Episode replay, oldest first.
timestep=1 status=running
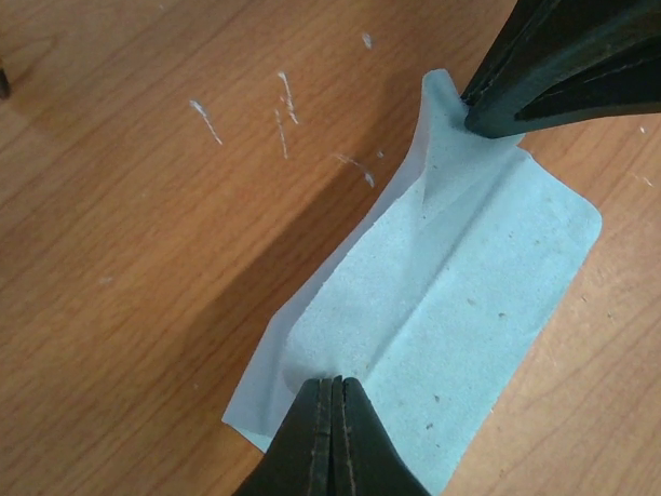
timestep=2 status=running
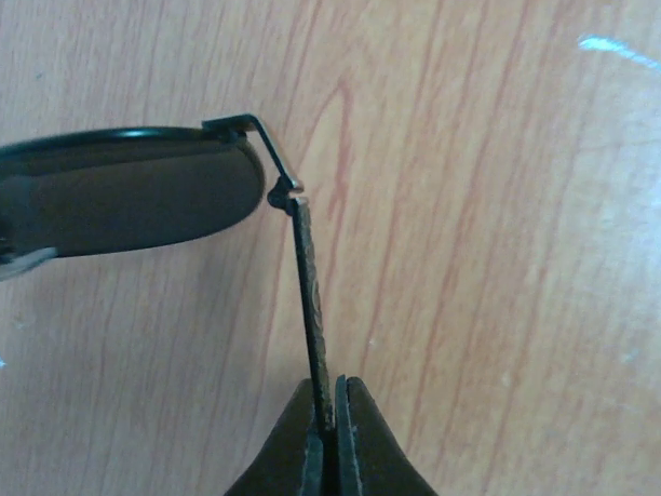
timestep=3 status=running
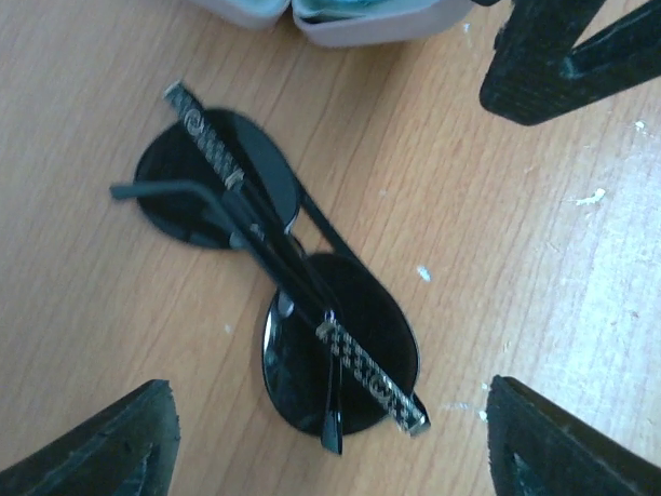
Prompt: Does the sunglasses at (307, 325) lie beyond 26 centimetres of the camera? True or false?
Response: false

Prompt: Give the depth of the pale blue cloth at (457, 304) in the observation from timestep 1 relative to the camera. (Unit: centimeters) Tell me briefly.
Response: 14.3 centimetres.

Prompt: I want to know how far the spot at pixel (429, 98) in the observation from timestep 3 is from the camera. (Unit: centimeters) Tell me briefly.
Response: Roughly 16.6 centimetres.

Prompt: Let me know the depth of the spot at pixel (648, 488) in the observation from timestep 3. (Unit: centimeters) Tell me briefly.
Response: 5.4 centimetres or so.

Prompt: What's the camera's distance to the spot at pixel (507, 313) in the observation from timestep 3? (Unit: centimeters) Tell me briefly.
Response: Roughly 15.3 centimetres from the viewpoint.

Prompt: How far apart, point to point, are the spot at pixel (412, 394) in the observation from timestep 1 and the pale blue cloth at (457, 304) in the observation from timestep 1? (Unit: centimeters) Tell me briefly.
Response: 3.4 centimetres

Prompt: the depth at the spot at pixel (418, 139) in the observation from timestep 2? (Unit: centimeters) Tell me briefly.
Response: The camera is 9.7 centimetres from the spot at pixel (418, 139) in the observation from timestep 2.

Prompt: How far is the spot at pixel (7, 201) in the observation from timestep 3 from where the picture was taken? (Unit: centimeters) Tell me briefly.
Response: Close to 16.8 centimetres.

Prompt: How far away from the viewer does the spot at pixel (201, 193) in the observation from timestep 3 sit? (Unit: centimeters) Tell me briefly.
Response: Close to 15.2 centimetres.

